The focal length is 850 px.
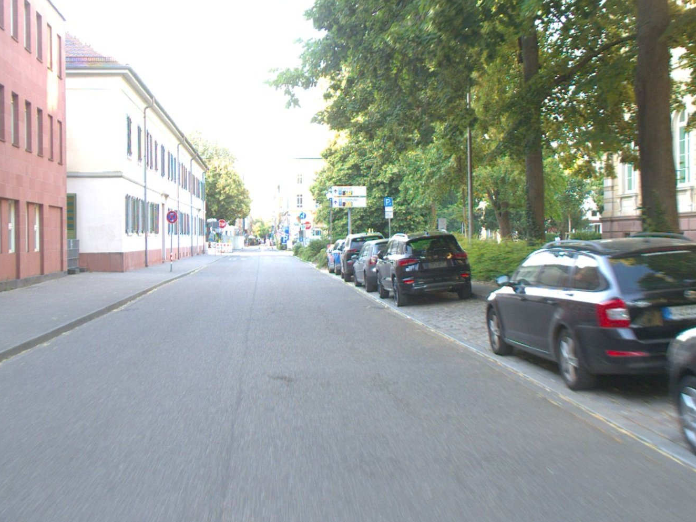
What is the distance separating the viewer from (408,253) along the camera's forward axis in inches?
784

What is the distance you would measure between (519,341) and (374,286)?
1474 cm

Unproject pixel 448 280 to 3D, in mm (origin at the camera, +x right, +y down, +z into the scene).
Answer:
(2305, 425, 19693)

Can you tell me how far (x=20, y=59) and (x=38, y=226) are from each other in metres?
5.57

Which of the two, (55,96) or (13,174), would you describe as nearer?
(13,174)

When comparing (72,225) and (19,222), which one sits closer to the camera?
(19,222)

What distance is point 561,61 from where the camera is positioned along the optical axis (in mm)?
24906

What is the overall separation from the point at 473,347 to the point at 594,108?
12.2 meters

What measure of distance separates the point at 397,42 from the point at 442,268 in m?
7.84

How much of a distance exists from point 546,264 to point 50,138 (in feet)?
76.6

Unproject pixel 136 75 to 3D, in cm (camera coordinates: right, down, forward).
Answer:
(-933, -781, 3693)

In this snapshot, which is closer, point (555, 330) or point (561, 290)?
point (561, 290)

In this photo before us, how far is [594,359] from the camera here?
8.41 metres

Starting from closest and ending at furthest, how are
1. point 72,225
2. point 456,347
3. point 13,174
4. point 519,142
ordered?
point 456,347
point 519,142
point 13,174
point 72,225

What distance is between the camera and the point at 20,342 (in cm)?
1230

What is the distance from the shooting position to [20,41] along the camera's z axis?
984 inches

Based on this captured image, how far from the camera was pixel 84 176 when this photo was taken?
35725 mm

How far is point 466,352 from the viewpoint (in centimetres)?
1183

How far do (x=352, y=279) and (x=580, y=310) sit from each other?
22.2 metres

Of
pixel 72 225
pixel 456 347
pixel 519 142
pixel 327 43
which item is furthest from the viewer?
pixel 72 225

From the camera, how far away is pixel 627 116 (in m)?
20.9

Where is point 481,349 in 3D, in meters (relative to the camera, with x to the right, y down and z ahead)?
(1.89, 1.19, 12.16)

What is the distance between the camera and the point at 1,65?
75.8ft
